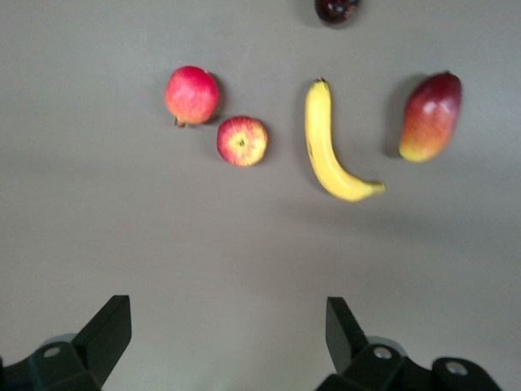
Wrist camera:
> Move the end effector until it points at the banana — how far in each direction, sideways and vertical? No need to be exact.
Right: 0.14 m and up: 0.04 m
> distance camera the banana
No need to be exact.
0.49 m
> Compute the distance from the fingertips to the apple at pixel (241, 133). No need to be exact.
0.33 m
